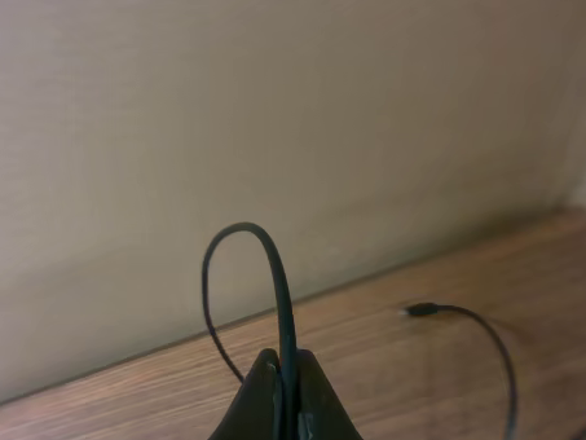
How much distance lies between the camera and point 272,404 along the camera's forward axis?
0.067m

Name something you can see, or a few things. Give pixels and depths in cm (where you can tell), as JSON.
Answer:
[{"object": "held cable", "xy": [282, 294]}, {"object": "pale wall", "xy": [202, 113], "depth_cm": 23.9}, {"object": "loose cable", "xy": [432, 308]}]

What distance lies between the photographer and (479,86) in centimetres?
29.0

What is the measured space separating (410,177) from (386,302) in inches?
4.18

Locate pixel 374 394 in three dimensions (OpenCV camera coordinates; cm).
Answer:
(5.8, 12.4, 30.0)

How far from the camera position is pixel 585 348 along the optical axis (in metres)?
0.307

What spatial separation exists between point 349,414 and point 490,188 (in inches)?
8.72

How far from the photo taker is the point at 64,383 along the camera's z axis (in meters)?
0.328

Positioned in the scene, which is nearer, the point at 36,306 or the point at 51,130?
the point at 51,130

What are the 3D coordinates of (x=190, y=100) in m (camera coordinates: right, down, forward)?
(-0.057, -0.067, 0.232)

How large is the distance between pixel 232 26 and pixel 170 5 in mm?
32

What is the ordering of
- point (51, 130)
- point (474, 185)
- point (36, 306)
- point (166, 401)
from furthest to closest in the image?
point (474, 185) → point (166, 401) → point (36, 306) → point (51, 130)

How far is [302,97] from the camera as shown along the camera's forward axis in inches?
9.94

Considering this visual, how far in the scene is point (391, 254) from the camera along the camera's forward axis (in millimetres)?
378

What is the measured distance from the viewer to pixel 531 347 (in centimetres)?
31.2

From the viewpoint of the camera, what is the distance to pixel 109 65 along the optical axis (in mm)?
207

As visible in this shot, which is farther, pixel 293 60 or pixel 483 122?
pixel 483 122

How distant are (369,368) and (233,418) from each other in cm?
27.3
